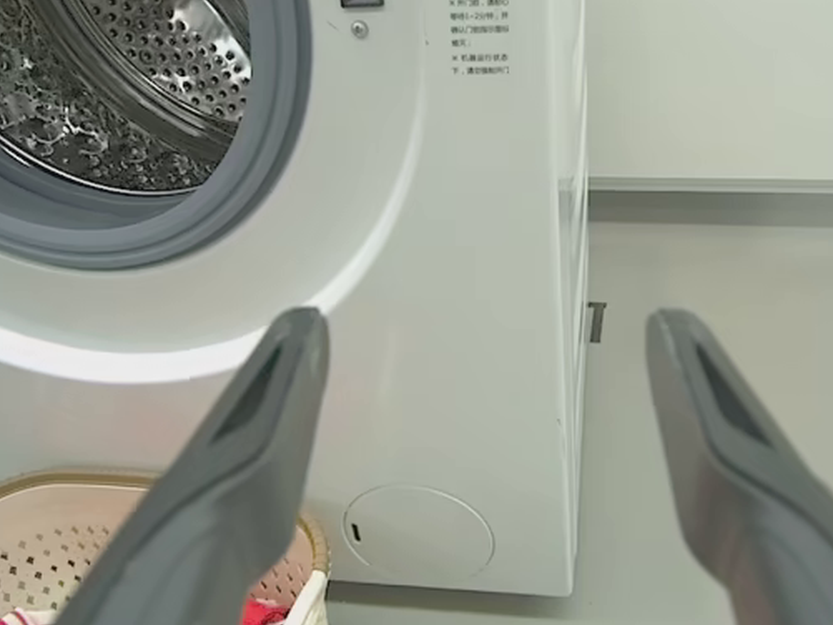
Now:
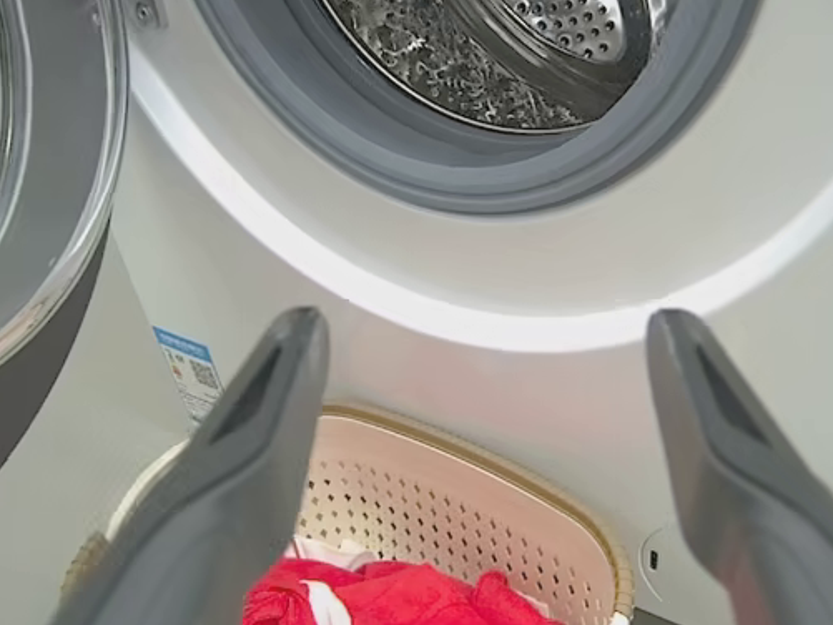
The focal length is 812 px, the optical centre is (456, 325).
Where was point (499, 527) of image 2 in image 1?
hidden
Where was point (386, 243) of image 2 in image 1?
[58, 308]
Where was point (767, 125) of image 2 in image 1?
[339, 157]
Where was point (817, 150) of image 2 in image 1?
[377, 170]
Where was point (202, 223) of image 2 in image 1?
out of view
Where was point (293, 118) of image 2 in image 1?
out of view
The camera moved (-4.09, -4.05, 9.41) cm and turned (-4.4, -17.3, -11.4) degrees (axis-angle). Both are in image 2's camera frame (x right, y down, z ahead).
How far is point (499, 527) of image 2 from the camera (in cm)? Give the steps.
Same point in image 1: hidden, so can't triangulate
Estimated depth ≈ 52.5 cm
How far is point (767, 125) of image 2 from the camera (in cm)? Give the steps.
Same point in image 1: (339, 157)
Lens distortion: small
Without the rotation = (339, 157) rotated by (4.4, 17.3, 11.4) degrees = (628, 93)
Parallax in x = 628 - 767 = -139 px
Pixels from centre = 628 - 456 = 172 px
Depth = (focal length · move right - pixels from centre · move ahead) / parallax = (812 · (-4.09) - 172 · 9.41) / (-139) = (-3321.08 - 1618.52) / (-139) = -4939.6 / (-139) = 35.5 cm
